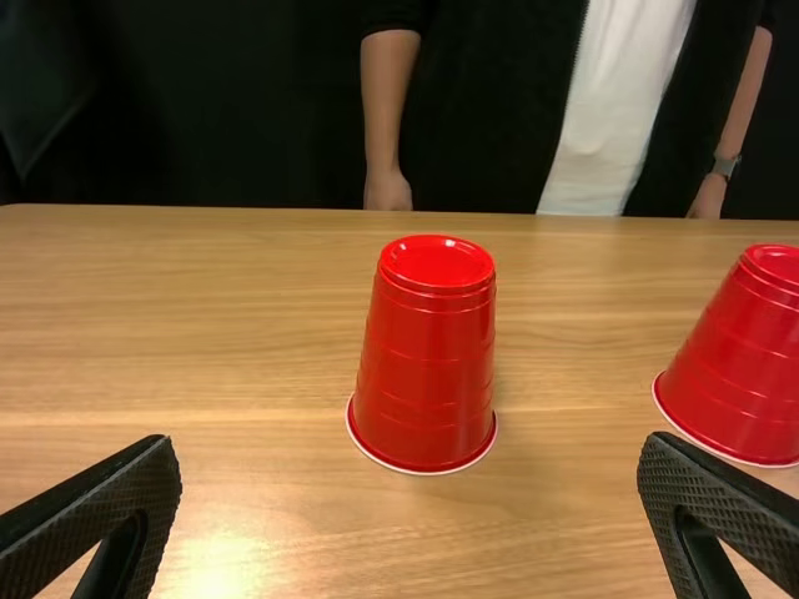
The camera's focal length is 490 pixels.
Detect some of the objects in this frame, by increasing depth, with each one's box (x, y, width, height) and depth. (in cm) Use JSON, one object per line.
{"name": "red plastic cup", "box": [347, 235, 150, 239], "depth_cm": 25.7}
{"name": "red plastic cup", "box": [653, 245, 146, 222], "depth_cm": 29.0}

